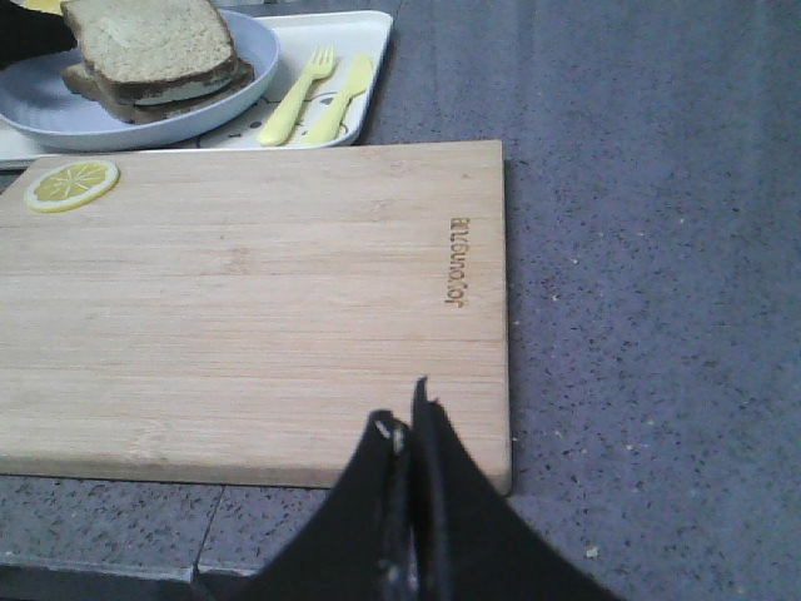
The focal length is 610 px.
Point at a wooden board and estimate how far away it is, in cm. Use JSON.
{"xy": [209, 324], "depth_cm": 29.7}
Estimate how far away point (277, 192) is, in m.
0.38
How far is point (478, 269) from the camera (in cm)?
30.6
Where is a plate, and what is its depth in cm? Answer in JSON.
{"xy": [38, 105], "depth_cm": 51.7}
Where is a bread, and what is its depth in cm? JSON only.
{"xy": [152, 50], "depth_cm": 47.0}
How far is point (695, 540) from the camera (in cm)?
21.4
